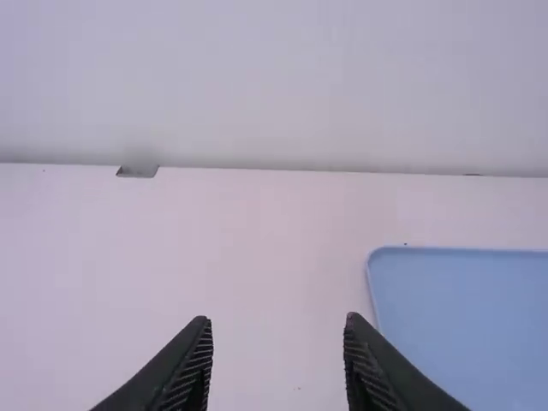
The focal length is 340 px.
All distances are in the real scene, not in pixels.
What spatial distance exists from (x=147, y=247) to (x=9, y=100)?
0.35m

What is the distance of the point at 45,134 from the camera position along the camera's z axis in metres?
0.57

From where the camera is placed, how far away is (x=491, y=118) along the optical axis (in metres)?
0.52

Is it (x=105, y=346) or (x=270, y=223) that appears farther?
(x=270, y=223)

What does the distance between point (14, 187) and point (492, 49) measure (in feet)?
2.42

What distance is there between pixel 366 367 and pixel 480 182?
0.59 metres

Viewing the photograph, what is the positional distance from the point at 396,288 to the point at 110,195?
42.9 centimetres

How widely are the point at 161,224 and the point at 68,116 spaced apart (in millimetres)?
262

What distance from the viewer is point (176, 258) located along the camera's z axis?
0.42m

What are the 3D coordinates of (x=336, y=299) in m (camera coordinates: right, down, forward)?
(0.070, 0.102, 0.382)

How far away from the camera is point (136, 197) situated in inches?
20.17

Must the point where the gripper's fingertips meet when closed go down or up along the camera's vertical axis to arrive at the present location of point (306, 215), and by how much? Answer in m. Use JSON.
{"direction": "up", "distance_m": 0.026}

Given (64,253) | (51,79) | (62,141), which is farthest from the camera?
(62,141)

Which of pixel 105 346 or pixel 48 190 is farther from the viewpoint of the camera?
pixel 48 190

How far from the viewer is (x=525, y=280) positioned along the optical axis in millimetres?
399

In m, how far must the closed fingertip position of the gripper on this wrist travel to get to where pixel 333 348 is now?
0.27

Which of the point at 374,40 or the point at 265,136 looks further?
the point at 265,136

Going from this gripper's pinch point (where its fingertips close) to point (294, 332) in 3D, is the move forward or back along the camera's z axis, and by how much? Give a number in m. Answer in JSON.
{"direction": "forward", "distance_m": 0.255}

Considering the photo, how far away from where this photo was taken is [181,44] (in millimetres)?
466

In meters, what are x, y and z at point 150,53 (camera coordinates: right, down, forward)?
(-0.178, -0.223, 0.477)

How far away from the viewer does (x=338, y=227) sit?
0.47 meters

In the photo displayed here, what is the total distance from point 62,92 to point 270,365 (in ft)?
1.66

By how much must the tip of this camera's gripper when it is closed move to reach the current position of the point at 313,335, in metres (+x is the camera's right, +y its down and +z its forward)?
(0.040, 0.096, 0.253)

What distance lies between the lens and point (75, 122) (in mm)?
551

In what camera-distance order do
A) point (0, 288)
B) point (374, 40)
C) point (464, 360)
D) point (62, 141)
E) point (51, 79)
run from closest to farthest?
1. point (464, 360)
2. point (0, 288)
3. point (374, 40)
4. point (51, 79)
5. point (62, 141)

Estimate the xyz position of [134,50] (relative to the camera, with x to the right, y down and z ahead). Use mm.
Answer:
(-201, -226, 475)

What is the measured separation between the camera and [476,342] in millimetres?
339
